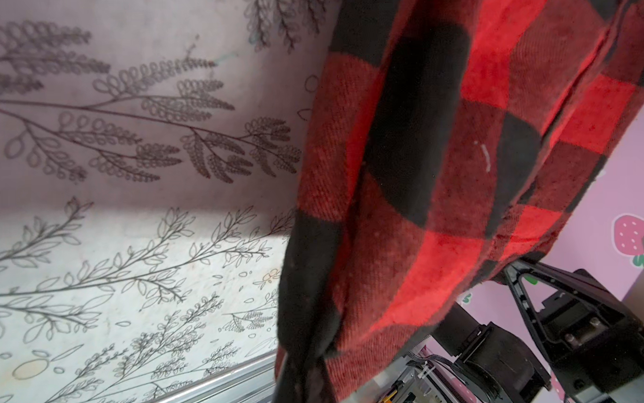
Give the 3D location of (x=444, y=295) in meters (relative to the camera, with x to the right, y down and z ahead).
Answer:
(0.047, 0.034, 0.127)

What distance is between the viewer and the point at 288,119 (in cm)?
10.8

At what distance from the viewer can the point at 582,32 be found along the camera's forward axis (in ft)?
0.35

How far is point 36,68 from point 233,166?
0.06 metres

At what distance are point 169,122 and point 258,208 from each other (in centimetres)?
5.1

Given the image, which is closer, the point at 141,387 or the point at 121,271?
the point at 121,271

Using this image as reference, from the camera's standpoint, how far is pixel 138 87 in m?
0.07

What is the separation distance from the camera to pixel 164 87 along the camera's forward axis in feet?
0.25

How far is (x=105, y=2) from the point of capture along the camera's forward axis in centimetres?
5.9

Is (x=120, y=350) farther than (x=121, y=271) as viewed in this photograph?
Yes

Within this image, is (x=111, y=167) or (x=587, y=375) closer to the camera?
(x=111, y=167)

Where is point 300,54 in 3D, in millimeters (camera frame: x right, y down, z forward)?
(-7, -43, 96)

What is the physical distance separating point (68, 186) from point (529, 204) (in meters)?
0.22

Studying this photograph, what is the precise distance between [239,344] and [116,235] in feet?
0.38

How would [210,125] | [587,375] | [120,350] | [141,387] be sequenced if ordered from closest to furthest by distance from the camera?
[210,125], [120,350], [141,387], [587,375]

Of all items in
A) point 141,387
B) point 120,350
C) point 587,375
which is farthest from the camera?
point 587,375

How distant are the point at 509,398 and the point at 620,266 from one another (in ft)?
1.22

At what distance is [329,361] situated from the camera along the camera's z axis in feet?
0.30

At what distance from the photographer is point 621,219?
60.5 centimetres

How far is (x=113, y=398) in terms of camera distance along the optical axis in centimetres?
13.8

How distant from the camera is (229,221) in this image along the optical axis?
0.391 feet

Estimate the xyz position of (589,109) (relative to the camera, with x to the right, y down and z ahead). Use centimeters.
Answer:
(15.6, -5.1, 19.0)

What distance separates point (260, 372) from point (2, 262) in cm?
18.7
